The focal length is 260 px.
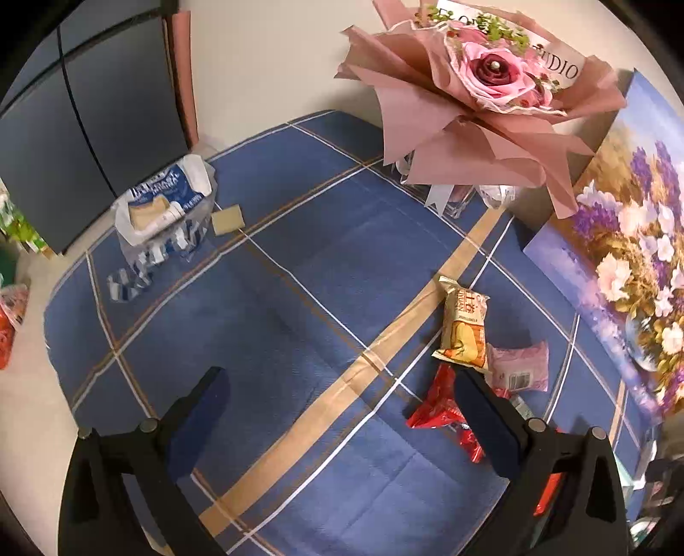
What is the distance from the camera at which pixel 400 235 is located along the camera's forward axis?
1.085 ft

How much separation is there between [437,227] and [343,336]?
8.32 inches

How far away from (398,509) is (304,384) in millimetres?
157

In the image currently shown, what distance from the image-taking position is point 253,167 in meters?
0.368

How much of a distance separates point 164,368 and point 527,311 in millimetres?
455

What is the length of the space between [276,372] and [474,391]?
0.189 m

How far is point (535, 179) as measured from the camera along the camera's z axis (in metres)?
0.170

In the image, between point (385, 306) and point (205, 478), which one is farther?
point (385, 306)

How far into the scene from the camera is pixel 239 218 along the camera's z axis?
0.992 ft

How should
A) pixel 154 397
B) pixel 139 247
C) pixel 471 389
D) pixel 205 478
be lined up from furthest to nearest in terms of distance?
1. pixel 139 247
2. pixel 154 397
3. pixel 205 478
4. pixel 471 389

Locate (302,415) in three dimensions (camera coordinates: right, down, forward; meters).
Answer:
(-0.035, 0.111, 0.219)

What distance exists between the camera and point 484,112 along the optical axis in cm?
19.2

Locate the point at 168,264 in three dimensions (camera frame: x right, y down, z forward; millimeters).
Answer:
(-214, -36, 272)

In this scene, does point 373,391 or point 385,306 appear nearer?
point 373,391

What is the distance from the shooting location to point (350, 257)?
0.304m

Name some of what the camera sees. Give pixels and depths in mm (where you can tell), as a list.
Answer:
- tan cracker (228,218): 299 mm
- dark cabinet (85,120)
- pink bouquet (483,94): 154 mm
- red packet (444,406): 204 mm
- torn blue-white bag (162,205): 272 mm
- orange packet (464,325): 239 mm

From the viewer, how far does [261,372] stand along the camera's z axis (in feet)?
0.764

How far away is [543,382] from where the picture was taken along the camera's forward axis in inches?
8.86
